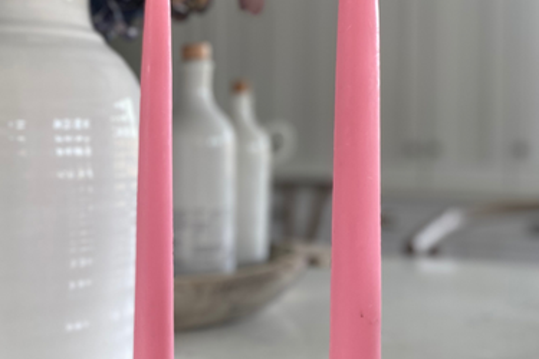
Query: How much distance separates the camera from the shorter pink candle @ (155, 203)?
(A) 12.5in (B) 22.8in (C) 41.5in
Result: B
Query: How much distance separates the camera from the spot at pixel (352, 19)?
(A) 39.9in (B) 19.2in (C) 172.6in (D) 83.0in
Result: B
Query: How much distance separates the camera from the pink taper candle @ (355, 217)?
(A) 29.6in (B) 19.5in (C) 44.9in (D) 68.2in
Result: B
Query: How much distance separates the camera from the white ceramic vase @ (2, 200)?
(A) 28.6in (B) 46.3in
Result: A
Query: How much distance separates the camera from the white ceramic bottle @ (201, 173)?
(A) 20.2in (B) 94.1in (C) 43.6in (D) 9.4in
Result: C
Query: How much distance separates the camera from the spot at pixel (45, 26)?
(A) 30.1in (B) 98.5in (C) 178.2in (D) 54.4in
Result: A
